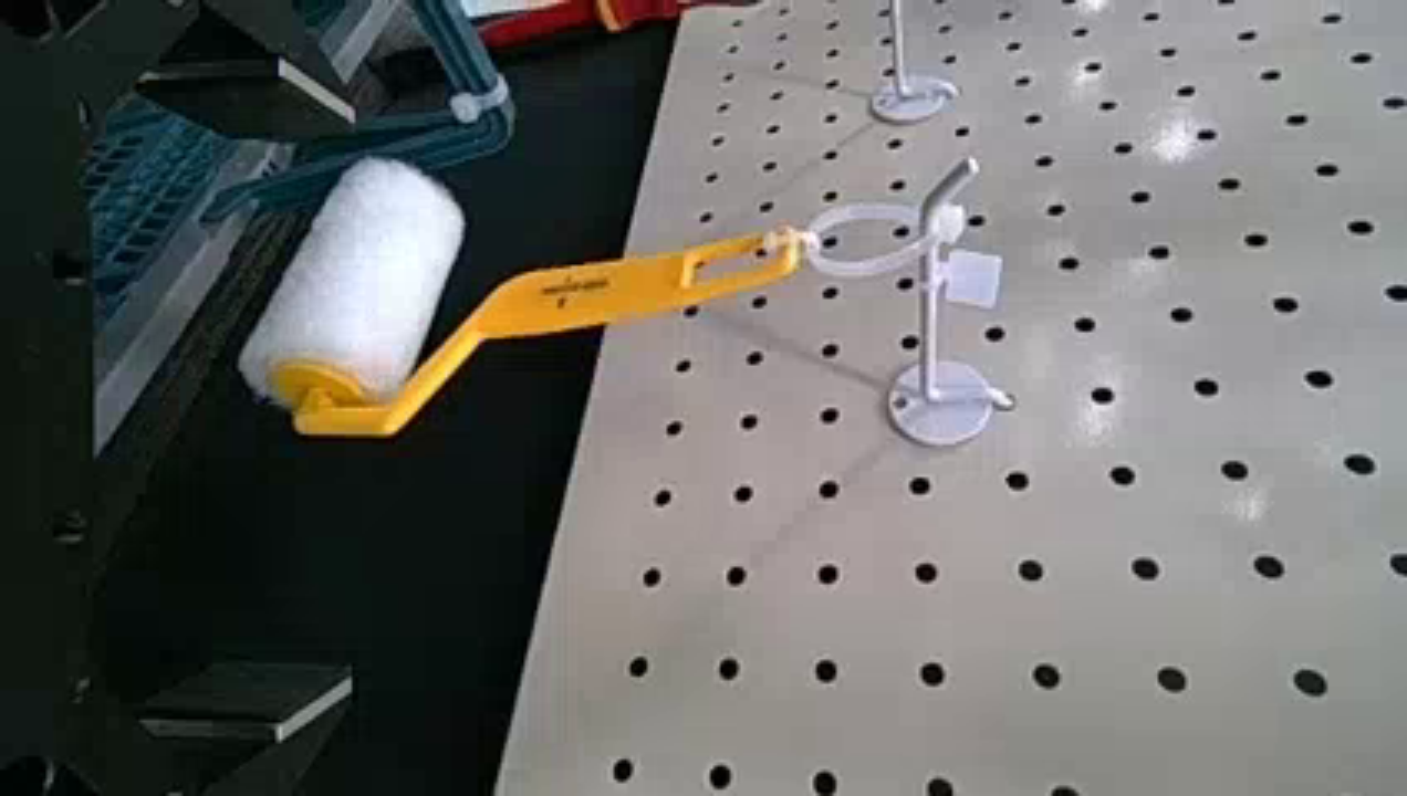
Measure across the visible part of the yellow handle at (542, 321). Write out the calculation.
Real span ≈ 14.2 cm
Edge pixels: (296, 412), (792, 231)
Apparent span = sqrt((792 - 296)^2 + (412 - 231)^2) = 528 px
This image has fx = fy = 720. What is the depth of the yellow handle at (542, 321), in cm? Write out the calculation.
Distance from the camera = focal length * real span / apparent span = 720 * 14.2 / 528 = 19.4 cm
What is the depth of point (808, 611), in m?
0.214
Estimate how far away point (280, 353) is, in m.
0.192
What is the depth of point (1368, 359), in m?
0.208
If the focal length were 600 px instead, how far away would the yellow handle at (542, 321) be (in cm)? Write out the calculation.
Distance from the camera = focal length * real span / apparent span = 600 * 14.2 / 528 = 16.1 cm
